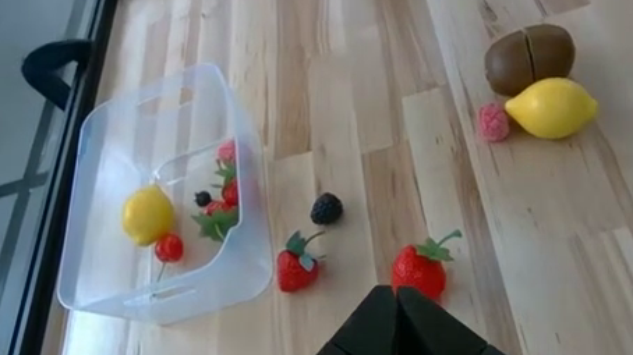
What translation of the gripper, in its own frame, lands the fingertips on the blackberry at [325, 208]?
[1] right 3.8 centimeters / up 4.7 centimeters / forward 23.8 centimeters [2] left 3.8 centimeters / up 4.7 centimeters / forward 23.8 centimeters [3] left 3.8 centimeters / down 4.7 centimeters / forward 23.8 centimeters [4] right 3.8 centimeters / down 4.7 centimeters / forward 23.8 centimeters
[3] left 3.8 centimeters / down 4.7 centimeters / forward 23.8 centimeters
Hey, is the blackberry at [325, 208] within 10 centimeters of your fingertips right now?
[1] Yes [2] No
[2] No
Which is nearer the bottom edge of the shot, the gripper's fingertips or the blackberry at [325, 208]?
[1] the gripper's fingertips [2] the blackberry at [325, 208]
[1] the gripper's fingertips
